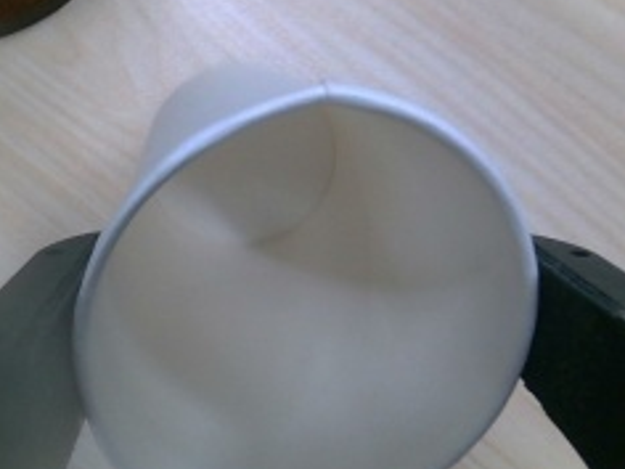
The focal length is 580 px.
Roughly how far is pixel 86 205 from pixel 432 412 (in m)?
0.122

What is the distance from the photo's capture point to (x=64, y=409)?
6.9 centimetres

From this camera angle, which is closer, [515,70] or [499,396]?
[499,396]

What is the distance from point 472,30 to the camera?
0.611ft

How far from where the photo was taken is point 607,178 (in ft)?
0.637

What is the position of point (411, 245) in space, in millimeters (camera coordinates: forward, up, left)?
(104, -2, -17)

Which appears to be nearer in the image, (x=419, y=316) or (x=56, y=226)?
(x=419, y=316)

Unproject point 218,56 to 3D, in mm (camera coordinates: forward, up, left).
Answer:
(176, 55, 29)

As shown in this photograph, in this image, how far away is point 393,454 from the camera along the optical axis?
9.4cm

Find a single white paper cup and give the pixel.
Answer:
(305, 313)

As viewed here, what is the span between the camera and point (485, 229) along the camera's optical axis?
3.44 inches

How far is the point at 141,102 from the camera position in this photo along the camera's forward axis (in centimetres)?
17.2

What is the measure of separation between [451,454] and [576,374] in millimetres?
23

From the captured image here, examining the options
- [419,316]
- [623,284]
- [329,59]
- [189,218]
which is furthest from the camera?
[329,59]

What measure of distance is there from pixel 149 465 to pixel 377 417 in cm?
3.9

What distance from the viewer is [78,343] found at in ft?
0.231

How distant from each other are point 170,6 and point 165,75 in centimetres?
2.1

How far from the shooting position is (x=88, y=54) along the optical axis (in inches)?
6.67
